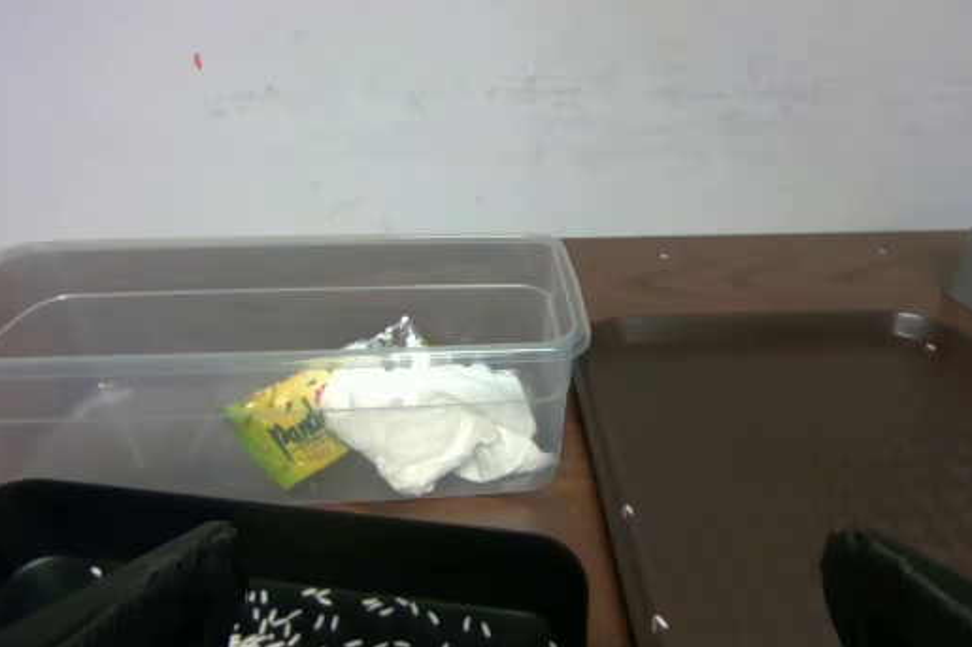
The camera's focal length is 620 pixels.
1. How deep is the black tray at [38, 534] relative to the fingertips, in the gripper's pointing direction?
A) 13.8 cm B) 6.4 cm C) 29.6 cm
A
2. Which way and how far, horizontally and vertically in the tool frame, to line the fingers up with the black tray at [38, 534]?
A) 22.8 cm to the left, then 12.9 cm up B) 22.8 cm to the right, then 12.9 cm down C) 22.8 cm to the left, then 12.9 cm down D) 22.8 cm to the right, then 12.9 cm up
C
